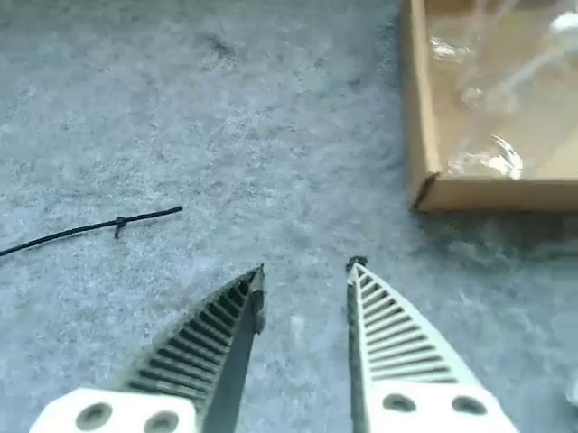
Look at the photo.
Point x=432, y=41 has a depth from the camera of 24.5 cm.
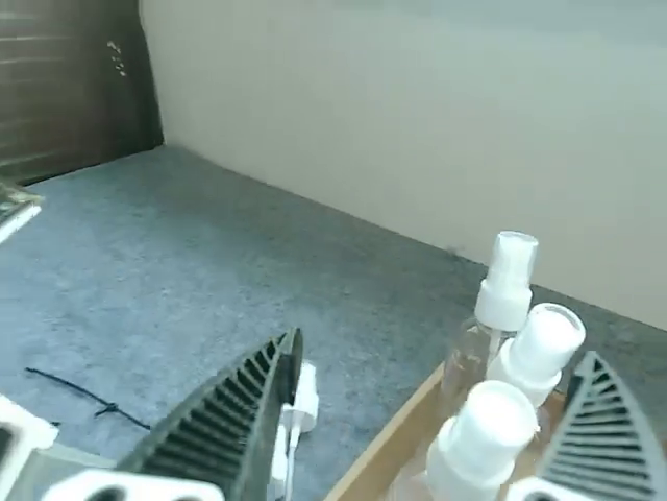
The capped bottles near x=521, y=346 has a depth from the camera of 16.0 cm.
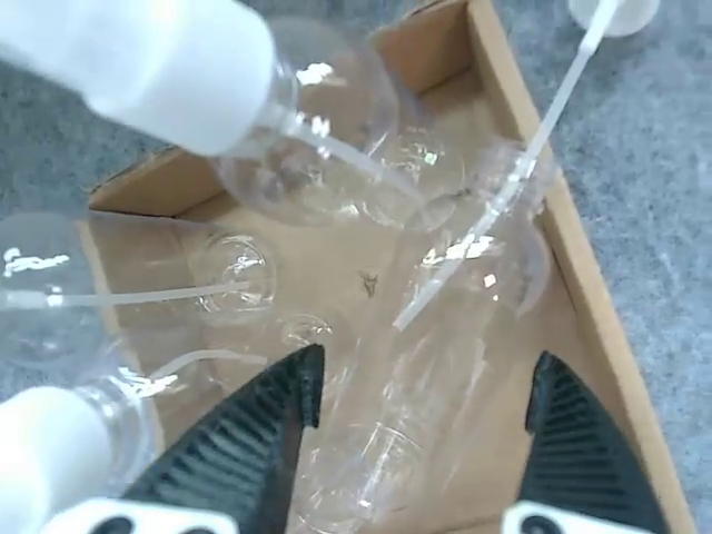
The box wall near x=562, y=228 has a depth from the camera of 12.2 cm.
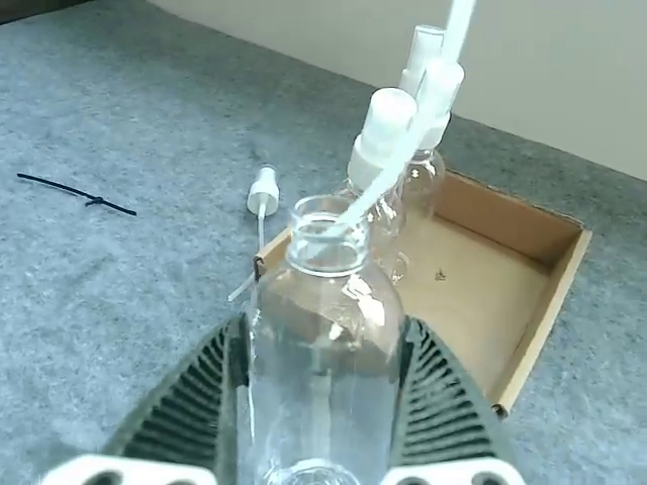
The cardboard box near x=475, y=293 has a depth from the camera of 30.1 cm.
